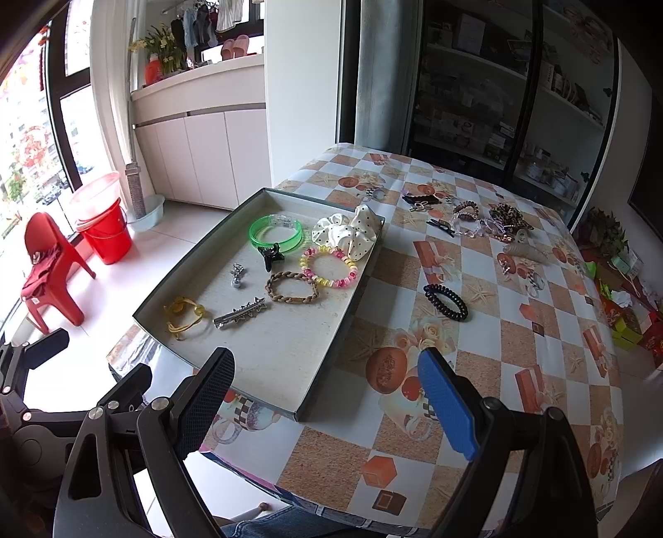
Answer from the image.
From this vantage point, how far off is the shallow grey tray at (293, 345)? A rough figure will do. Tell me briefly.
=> 253 mm.
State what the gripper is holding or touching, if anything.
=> Nothing; it appears empty.
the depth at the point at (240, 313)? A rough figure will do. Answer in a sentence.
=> The point at (240, 313) sits about 266 mm away.
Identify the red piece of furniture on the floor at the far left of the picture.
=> It is a small red plastic chair.
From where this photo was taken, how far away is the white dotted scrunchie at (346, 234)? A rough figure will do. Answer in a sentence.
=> It's 316 mm away.
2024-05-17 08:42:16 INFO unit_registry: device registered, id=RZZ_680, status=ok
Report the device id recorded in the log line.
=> The device id is RZZ_680.
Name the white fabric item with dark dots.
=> It is a scrunchie for tying hair.
